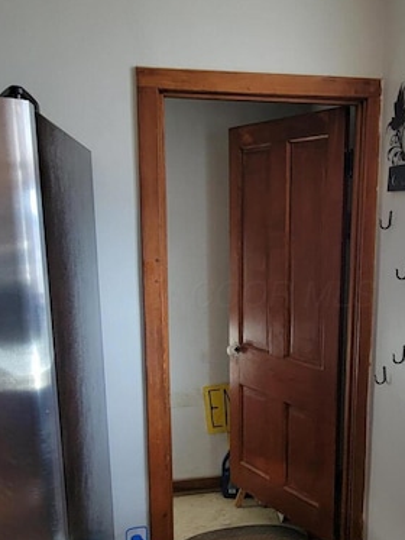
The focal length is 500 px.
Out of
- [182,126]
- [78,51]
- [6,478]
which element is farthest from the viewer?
[182,126]

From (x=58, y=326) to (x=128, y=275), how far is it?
0.76 metres

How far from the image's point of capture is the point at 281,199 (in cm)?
234

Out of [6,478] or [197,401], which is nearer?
[6,478]

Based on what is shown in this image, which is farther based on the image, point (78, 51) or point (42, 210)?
point (78, 51)

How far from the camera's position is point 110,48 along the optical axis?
6.19ft

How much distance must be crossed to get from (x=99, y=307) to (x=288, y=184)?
1.02 meters

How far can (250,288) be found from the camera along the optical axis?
2.58m

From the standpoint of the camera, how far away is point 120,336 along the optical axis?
1.99 metres

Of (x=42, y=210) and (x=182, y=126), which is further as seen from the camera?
(x=182, y=126)

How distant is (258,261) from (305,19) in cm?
110

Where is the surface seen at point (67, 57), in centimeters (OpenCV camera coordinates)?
(-44, -73, 188)

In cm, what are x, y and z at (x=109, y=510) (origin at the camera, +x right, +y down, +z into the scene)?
(-33, 92, 193)

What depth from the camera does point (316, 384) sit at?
222 centimetres

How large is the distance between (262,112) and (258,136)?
1.47ft

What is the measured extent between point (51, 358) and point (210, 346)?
191cm

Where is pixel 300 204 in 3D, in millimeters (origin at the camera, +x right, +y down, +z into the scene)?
(464, -291, 2244)

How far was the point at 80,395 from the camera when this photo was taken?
4.70 ft

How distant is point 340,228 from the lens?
2068 mm

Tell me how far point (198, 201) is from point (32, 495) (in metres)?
2.00

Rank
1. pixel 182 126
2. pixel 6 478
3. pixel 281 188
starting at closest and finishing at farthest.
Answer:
pixel 6 478 < pixel 281 188 < pixel 182 126

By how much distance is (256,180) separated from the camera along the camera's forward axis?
2.51 m

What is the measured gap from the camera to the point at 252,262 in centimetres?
255
